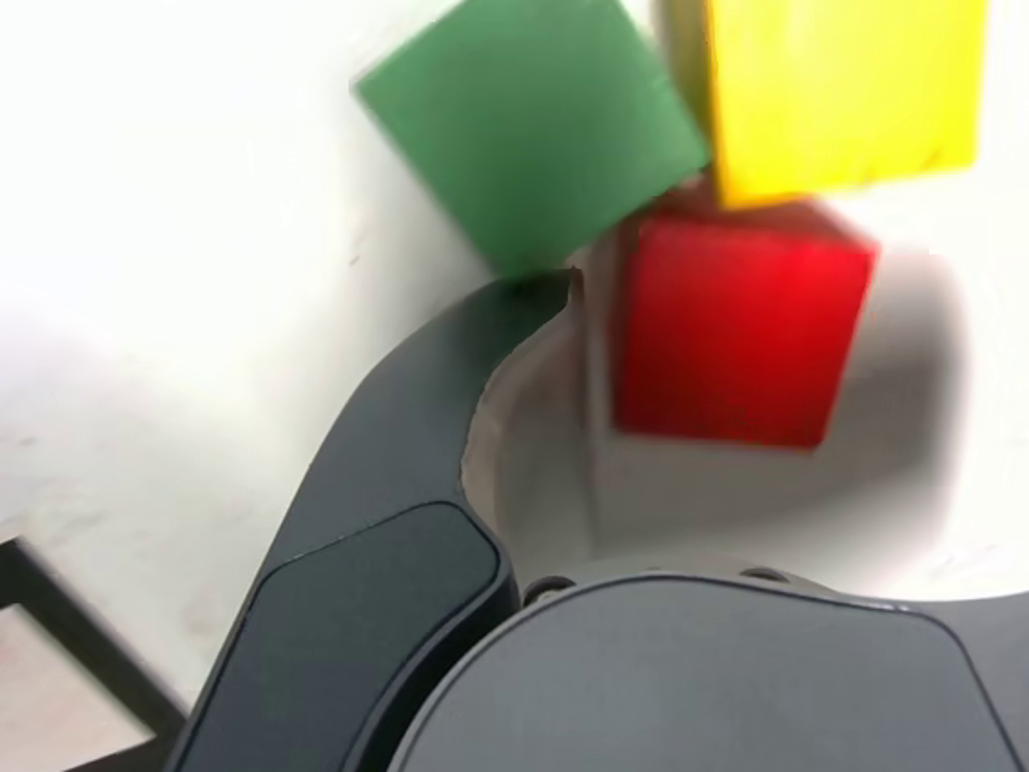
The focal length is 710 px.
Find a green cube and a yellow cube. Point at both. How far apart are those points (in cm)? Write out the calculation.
Green cube: at (538, 115), depth ≈ 11.0 cm
Yellow cube: at (844, 9), depth ≈ 10.7 cm
Difference in the image plane ≈ 4.9 cm
Depth difference = 11.0 − 10.7 = 0.3 cm
Straight-line distance = √(difference in the image plane² + depth difference²) = √(4.9² + 0.3²) = 4.9 cm
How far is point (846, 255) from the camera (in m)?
0.118
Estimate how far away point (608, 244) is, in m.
0.153
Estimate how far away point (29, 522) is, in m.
0.184
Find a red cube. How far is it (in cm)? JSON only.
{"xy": [739, 313], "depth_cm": 12.1}
